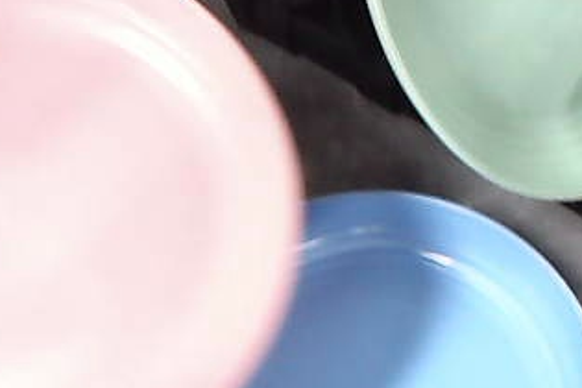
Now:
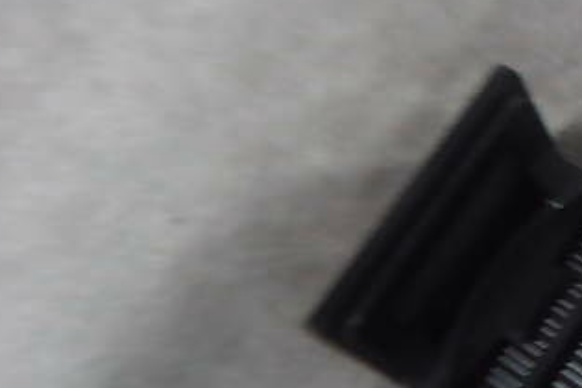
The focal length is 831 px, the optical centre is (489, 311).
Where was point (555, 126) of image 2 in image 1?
out of view
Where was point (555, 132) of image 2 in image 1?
out of view
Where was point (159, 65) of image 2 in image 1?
out of view
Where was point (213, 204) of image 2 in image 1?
out of view
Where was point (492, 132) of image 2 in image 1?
out of view
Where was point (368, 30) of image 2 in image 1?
out of view
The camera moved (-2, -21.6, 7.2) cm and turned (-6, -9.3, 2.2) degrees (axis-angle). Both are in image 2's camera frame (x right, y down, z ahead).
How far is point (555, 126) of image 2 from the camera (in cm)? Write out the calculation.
Same point in image 1: out of view, so can't triangulate
Depth ≈ 37.0 cm
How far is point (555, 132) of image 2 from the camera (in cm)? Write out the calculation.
Same point in image 1: out of view, so can't triangulate
Depth ≈ 36.9 cm
